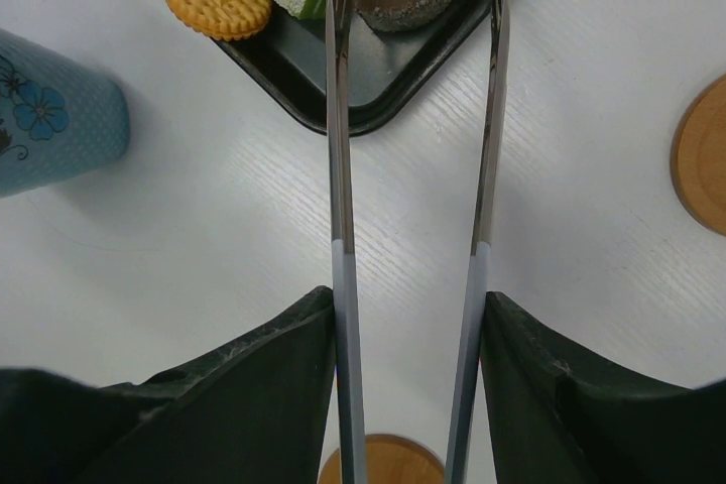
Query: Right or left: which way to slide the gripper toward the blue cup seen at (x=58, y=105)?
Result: left
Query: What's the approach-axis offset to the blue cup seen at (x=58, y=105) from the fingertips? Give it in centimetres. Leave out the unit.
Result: 8.8
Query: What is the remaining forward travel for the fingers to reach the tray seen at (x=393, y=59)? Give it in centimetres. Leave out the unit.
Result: 13.7
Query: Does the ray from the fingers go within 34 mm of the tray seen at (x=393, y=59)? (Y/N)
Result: Y
